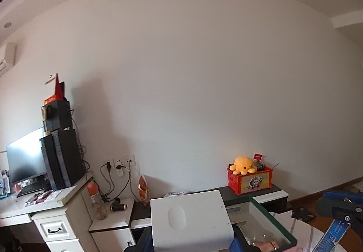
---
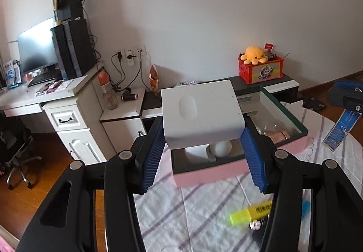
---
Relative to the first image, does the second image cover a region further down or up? down
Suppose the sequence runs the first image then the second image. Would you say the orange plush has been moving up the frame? yes
